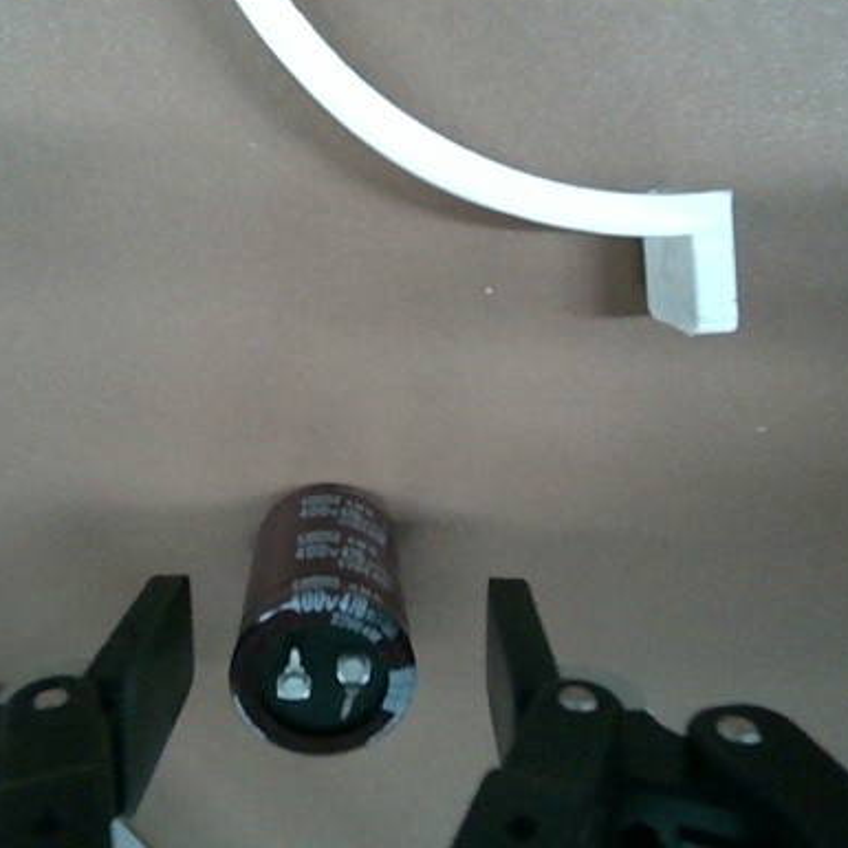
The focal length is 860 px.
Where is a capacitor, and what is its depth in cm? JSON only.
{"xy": [327, 620], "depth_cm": 13.5}
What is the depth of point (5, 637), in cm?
18.2
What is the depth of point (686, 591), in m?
0.189
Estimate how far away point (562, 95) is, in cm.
16.3
